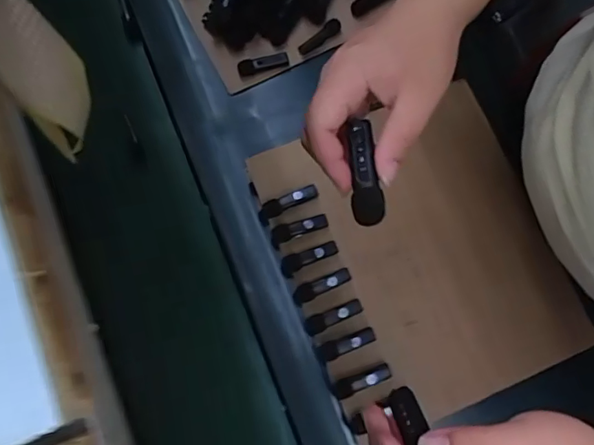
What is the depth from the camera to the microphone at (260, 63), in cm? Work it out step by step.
Edge pixels: (237, 70), (289, 60)
Real size parallel to the image plane ≈ 6.8 cm
Size in the image = √((289 − 237)² + (70 − 60)²) = 53 px
Focal length ≈ 510 px
Distance = focal length × real size / size in the image = 510 × 6.8 / 53 = 65.4 cm
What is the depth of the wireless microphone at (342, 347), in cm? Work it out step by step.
Edge pixels: (318, 356), (373, 331)
Real size parallel to the image plane ≈ 6.6 cm
Size in the image = √((373 − 318)² + (356 − 331)²) = 60 px
Distance = focal length × real size / size in the image = 510 × 6.6 / 60 = 56.1 cm
